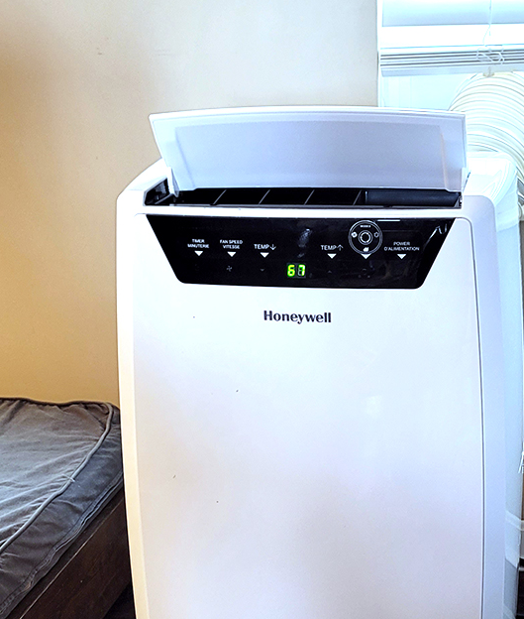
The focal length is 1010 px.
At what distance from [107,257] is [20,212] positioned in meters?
0.19

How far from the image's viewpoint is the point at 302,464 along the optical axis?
1.23m

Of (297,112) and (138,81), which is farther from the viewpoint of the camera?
(138,81)

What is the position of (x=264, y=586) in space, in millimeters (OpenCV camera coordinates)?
(4, 355, 1285)

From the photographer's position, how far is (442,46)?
172 centimetres

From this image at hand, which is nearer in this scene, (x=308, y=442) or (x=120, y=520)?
(x=308, y=442)

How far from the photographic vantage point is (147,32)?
1.83 m

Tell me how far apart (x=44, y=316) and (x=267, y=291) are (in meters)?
0.95

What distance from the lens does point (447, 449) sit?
46.8 inches

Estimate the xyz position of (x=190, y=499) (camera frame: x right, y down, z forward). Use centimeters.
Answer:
(-9, 24, 128)

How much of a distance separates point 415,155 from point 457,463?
14.3 inches

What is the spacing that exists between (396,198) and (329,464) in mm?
328

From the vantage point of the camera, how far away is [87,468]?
1695 millimetres

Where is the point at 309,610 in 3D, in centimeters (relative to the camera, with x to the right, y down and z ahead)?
(6, 38, 128)

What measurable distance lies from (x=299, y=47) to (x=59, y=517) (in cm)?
89

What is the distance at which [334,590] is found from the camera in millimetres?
1264

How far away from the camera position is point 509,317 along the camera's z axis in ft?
4.04

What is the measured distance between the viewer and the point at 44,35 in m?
1.87

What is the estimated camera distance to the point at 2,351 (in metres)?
2.08

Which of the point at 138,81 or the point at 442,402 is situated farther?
the point at 138,81

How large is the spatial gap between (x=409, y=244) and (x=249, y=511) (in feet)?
1.30
